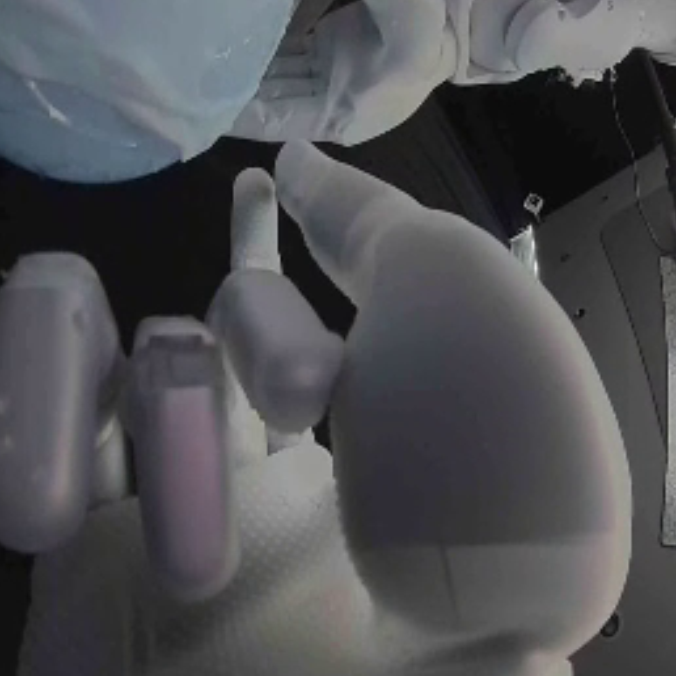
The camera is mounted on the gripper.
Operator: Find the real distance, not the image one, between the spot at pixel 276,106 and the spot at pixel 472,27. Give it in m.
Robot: Estimated: 0.151 metres.
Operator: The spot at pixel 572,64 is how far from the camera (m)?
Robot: About 0.210 metres.
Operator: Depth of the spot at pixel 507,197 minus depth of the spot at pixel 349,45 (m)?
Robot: The spot at pixel 507,197 is farther by 2.391 metres.
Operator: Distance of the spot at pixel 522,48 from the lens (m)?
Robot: Approximately 0.193 metres.
